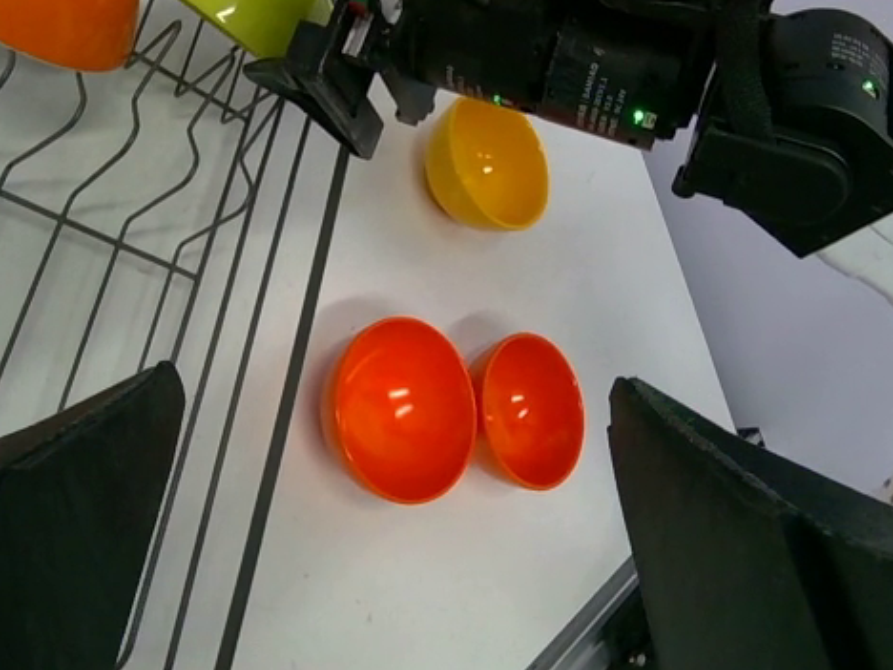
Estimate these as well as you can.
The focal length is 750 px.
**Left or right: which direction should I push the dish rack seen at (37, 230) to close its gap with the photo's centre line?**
right

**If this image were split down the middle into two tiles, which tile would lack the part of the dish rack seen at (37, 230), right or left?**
right

